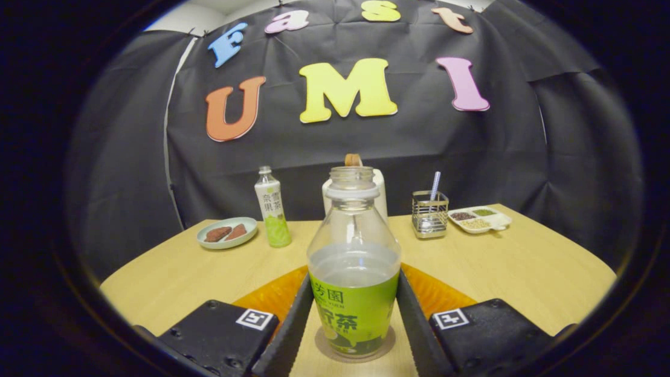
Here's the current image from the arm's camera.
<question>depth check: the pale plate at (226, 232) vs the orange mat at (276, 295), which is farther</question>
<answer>The pale plate is further away.</answer>
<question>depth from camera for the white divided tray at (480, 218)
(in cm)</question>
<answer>Its depth is about 41.3 centimeters.</answer>
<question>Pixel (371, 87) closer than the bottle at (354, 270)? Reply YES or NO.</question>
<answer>NO</answer>
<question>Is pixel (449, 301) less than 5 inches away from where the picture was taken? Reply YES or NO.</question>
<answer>YES</answer>
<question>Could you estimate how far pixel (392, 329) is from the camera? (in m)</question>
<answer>Depth: 0.163 meters.</answer>
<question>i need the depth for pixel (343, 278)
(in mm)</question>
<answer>It's 102 millimeters away.</answer>
